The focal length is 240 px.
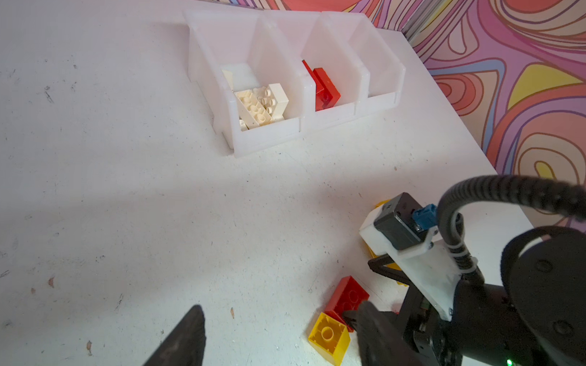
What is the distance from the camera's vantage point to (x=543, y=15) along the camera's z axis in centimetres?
54.2

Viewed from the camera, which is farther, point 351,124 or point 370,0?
point 370,0

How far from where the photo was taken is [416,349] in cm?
20.3

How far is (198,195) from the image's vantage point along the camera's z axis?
0.941 feet

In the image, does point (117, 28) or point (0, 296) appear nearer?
point (0, 296)

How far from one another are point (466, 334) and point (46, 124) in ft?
1.468

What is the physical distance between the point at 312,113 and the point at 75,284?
0.323 meters

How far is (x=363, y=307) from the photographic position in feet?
0.303

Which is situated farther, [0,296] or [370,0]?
[370,0]

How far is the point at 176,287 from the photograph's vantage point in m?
0.240

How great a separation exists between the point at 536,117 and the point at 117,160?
81.9 centimetres

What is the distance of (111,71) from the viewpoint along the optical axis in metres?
0.308

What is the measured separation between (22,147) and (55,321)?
16.9 centimetres

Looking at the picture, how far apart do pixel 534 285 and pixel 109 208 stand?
1.109 ft

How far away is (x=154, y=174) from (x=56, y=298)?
0.449 ft

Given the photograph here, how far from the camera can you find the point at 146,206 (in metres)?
0.259

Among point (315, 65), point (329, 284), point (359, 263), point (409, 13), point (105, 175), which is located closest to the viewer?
point (105, 175)

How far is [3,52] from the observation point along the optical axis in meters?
0.263

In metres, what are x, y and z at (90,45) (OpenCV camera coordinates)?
(-0.277, -0.176, 0.312)

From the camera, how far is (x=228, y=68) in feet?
1.285

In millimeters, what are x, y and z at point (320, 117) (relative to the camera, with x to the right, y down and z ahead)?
(41, -94, 369)

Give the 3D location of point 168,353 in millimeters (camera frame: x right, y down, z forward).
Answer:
(-36, 45, 66)

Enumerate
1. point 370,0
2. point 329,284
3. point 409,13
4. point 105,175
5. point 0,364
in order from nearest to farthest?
point 0,364
point 105,175
point 329,284
point 370,0
point 409,13
